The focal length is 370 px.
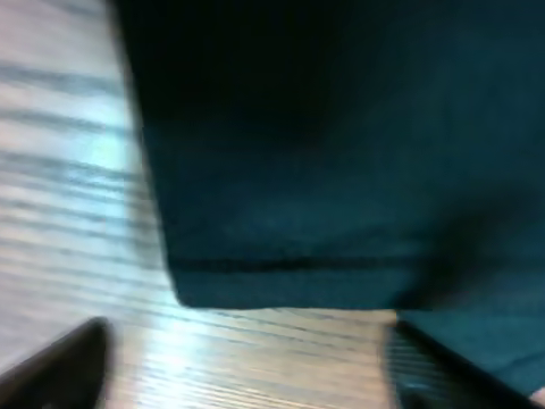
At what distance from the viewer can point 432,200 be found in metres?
0.087

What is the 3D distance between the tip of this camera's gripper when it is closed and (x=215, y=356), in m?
0.045

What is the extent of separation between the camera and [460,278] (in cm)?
10.3

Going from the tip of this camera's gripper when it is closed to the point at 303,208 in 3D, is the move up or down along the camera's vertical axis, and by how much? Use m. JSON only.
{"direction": "up", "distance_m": 0.034}

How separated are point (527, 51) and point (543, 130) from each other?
1.8 centimetres

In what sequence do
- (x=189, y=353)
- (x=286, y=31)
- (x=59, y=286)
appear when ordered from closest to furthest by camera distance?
(x=286, y=31), (x=59, y=286), (x=189, y=353)

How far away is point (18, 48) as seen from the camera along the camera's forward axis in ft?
0.222

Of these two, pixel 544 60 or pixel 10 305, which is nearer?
pixel 544 60

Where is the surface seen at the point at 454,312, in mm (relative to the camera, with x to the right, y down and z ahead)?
(53, 32, 112)

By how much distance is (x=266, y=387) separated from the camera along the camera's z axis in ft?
0.475

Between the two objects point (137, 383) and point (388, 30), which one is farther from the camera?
point (137, 383)

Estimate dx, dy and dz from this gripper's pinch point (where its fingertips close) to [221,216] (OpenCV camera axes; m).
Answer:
(-0.006, -0.032, -0.005)

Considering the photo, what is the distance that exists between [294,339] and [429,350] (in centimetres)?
5.6

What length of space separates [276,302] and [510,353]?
0.081 meters

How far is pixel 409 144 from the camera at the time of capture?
3.06 inches

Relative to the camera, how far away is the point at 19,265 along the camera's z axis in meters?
0.104

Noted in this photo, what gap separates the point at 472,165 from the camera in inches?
3.20

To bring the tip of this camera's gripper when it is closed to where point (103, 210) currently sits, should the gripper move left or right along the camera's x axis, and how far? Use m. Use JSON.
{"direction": "left", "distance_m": 0.037}

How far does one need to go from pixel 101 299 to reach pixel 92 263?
0.017 metres

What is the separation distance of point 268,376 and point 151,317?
0.171ft

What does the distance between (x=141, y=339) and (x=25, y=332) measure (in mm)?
42

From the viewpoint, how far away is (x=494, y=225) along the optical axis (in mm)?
92

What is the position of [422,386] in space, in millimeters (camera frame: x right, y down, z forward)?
(32, 39, 80)

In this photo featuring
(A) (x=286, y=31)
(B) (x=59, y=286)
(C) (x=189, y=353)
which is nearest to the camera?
(A) (x=286, y=31)

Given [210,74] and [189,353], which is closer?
[210,74]

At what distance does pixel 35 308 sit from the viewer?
0.381 ft

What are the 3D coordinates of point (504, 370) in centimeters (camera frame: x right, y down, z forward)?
(8.0, 5.7, 13.2)
